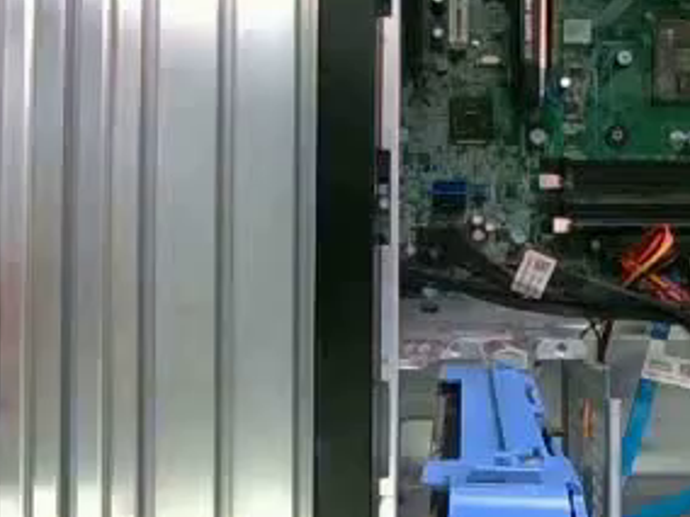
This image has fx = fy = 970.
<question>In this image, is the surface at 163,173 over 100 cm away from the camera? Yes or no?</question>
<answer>no</answer>
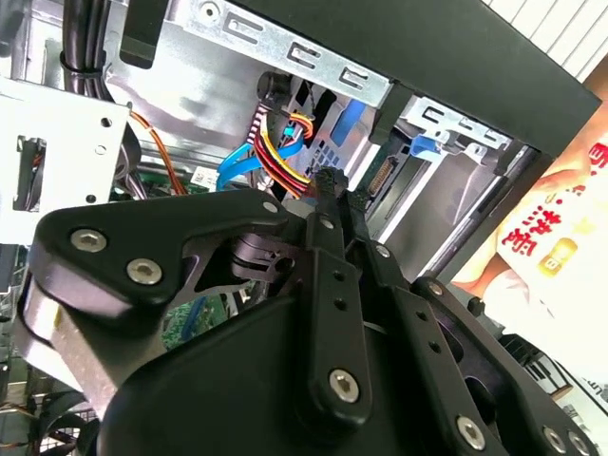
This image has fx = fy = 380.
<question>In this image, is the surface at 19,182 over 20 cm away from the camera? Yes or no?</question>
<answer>no</answer>
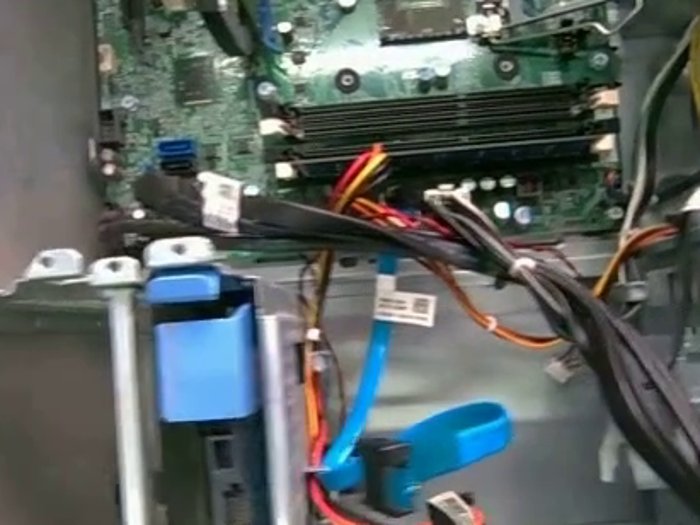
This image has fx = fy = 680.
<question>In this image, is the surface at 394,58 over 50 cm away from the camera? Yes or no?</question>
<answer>no</answer>
